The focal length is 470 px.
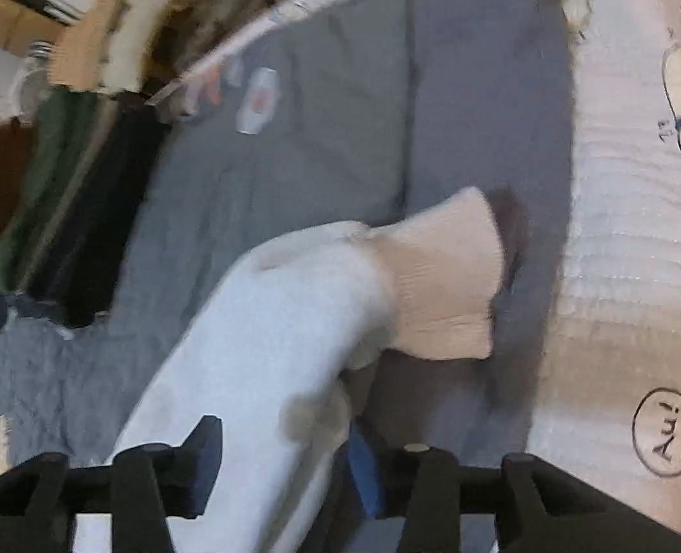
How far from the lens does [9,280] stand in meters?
0.413

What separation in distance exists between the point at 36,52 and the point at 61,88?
1358 millimetres

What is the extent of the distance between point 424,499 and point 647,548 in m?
0.040

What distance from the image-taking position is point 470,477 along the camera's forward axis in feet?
0.295

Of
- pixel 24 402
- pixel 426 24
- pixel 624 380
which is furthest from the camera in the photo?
pixel 24 402

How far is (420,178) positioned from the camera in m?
0.231

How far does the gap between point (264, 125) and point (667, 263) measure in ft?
0.948

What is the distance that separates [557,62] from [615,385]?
153 mm

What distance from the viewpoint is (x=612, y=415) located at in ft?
0.503

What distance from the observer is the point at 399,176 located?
23.9cm

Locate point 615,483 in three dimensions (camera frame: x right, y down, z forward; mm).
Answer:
(103, 72, 142)

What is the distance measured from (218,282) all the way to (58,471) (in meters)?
0.248

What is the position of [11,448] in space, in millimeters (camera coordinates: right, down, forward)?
(-569, 295, 652)

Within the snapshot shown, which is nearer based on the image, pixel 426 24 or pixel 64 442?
pixel 426 24

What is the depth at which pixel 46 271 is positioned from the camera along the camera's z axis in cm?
43.2

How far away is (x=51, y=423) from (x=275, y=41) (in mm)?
517

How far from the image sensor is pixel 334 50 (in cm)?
31.0

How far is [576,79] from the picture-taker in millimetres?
199

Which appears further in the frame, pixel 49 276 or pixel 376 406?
pixel 49 276

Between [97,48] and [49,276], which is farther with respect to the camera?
[97,48]

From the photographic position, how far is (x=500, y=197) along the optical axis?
0.666 feet

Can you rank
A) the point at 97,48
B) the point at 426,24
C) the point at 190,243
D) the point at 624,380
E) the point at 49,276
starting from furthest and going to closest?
the point at 97,48 → the point at 49,276 → the point at 190,243 → the point at 426,24 → the point at 624,380

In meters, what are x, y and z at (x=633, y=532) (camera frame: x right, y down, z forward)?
(0.047, 0.038, 0.056)
